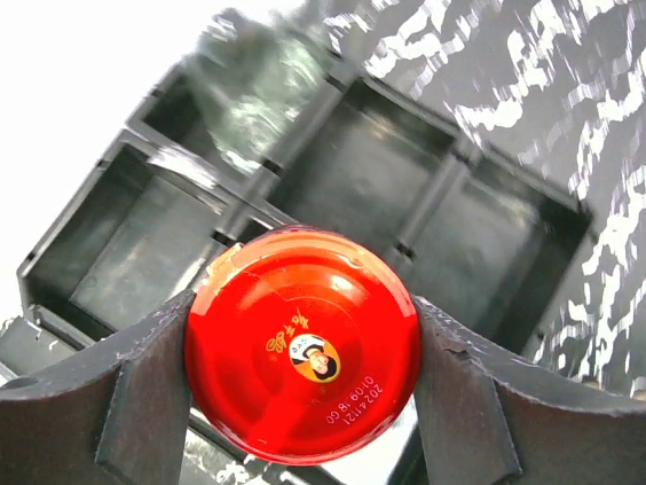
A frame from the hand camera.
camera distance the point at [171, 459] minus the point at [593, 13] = -364 mm
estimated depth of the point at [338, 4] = 472 mm
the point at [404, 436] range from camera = 386 mm
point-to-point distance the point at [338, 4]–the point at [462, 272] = 306 mm
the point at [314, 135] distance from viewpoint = 362 mm
